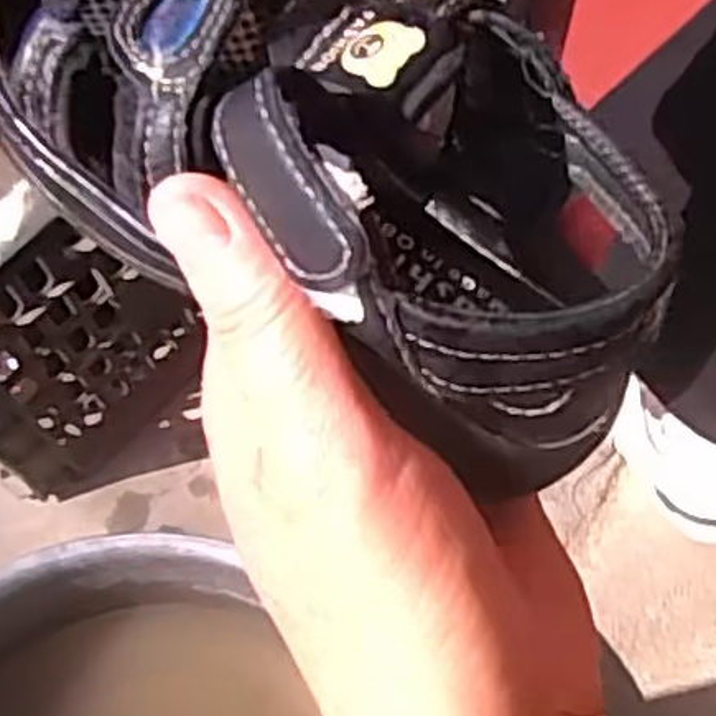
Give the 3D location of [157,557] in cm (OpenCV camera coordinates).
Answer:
(-11.7, 11.7, 61.7)

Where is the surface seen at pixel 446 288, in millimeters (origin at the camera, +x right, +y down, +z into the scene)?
(18, -14, 211)

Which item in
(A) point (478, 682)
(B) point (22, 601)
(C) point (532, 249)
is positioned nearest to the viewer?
(A) point (478, 682)

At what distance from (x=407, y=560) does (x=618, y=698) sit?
570mm

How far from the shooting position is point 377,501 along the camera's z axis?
0.563ft

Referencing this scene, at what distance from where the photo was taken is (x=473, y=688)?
17.0 cm

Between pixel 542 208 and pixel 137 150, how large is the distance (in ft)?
0.27

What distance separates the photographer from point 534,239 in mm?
218

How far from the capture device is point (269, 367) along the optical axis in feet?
0.58

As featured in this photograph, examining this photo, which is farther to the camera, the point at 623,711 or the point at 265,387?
the point at 623,711

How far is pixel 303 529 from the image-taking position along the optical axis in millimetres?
175

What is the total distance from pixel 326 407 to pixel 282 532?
0.02 meters

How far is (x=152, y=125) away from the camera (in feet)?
0.60

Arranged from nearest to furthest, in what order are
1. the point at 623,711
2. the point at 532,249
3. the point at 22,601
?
the point at 532,249, the point at 22,601, the point at 623,711

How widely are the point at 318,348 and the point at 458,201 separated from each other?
0.193ft

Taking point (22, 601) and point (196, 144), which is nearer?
point (196, 144)

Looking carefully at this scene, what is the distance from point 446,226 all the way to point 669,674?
559mm

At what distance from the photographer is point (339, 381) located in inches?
6.95

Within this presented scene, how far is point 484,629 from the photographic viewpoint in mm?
172

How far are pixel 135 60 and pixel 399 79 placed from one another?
0.05 metres

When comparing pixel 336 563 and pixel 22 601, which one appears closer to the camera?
pixel 336 563

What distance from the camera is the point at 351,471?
17.2 cm

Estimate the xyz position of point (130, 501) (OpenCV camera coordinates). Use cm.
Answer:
(-15.9, 10.1, 74.1)
